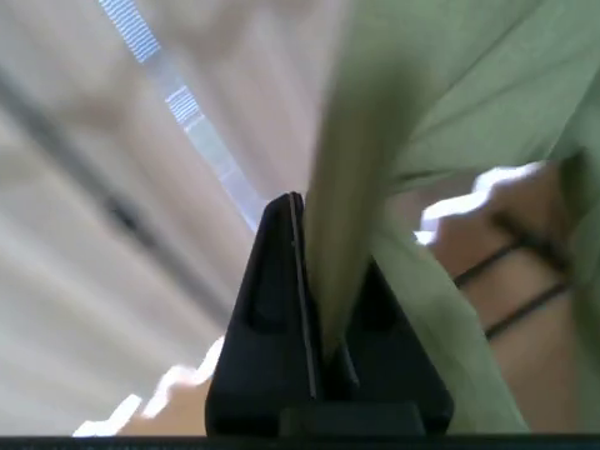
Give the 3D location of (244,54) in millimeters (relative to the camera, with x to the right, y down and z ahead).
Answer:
(-87, -264, 615)

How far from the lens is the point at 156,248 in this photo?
773mm

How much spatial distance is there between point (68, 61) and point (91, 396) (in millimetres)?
855

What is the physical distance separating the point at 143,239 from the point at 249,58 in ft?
1.246

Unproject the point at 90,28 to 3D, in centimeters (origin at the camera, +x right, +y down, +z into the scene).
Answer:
(-26.9, -25.4, 49.6)

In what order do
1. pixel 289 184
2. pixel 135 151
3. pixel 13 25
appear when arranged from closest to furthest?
pixel 13 25 < pixel 135 151 < pixel 289 184

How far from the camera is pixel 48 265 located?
697 mm

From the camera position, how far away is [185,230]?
2.589ft

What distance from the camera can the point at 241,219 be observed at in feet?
2.688

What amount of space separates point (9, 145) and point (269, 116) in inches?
15.78

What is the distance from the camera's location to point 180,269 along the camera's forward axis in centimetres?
83.9

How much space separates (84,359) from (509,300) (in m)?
1.032

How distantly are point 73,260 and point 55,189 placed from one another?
16.9 centimetres

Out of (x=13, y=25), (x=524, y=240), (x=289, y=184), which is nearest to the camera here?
(x=13, y=25)

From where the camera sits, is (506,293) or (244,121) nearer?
(244,121)

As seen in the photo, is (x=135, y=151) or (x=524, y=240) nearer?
(x=135, y=151)

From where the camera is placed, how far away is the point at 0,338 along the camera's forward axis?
2.461 ft

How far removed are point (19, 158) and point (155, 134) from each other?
0.197 m

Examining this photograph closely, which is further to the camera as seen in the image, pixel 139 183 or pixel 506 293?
pixel 506 293

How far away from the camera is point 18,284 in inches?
27.44

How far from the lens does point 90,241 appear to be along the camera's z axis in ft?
2.293

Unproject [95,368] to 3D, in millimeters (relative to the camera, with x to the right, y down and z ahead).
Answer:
(-491, 344, 932)

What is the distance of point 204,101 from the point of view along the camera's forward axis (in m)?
0.627
